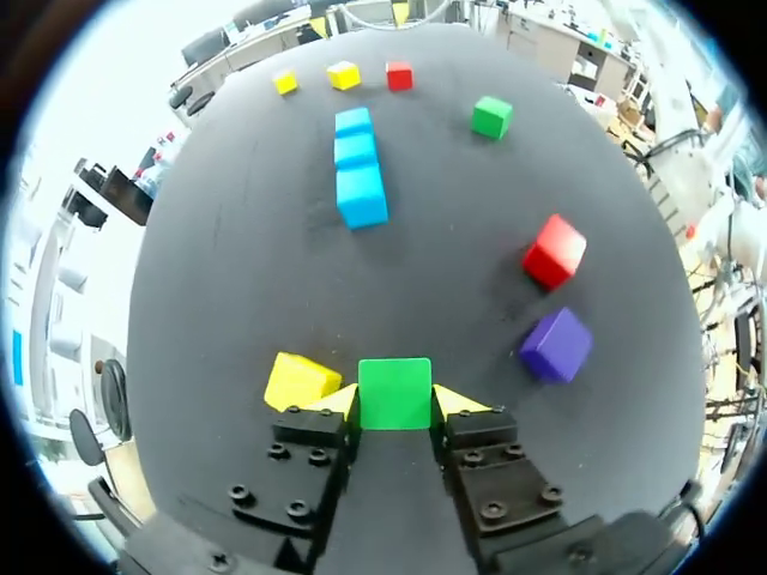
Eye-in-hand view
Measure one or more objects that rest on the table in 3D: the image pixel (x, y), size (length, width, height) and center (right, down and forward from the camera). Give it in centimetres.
1. purple cube: [559, 345], [3.6, 3.6, 3.1], [9.7, 3.5, 12.1] cm
2. red cube: [556, 253], [3.8, 3.2, 3.0], [11.0, -2.2, 13.8] cm
3. blue cube: [361, 197], [3.5, 3.0, 3.1], [-1.4, -6.1, 16.8] cm

